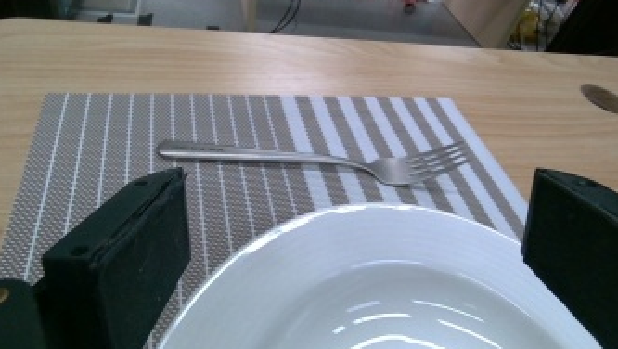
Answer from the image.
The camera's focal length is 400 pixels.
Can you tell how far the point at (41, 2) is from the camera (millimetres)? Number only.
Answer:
1144
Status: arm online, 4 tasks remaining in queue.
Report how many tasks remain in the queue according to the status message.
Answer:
There are 4 tasks remaining in the queue.
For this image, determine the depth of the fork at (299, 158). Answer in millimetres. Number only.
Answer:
257
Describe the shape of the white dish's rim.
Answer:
Round and curved
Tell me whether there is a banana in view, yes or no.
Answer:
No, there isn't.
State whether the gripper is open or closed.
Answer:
The gripper is open.
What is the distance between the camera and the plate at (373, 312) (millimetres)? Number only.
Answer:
183
